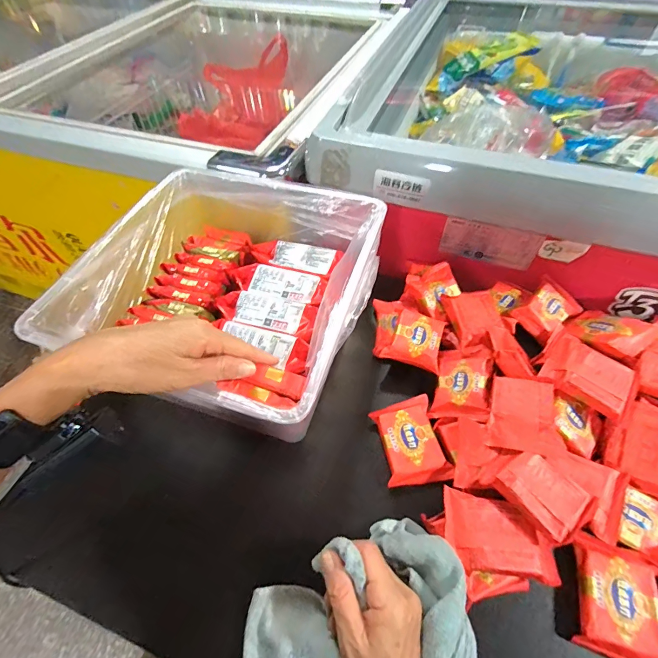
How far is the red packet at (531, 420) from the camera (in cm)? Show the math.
Edges: (486, 441), (563, 441)
Actual size ≈ 7.7 cm
Size in pixels = 563 - 486 = 77 px
Focal length ≈ 350 px
Distance = focal length × actual size / size in pixels = 350 × 7.7 / 77 = 35.0 cm
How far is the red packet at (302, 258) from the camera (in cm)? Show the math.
Edges: (250, 248), (336, 264)
Actual size ≈ 12.4 cm
Size in pixels = √((336 - 250)² + (264 - 248)²) = 87 px
Distance = focal length × actual size / size in pixels = 350 × 12.4 / 87 = 49.9 cm
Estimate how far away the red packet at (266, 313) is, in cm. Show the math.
Edges: (216, 299), (314, 325)
Actual size ≈ 12.7 cm
Size in pixels = √((314 - 216)² + (325 - 299)²) = 101 px
Distance = focal length × actual size / size in pixels = 350 × 12.7 / 101 = 44.0 cm
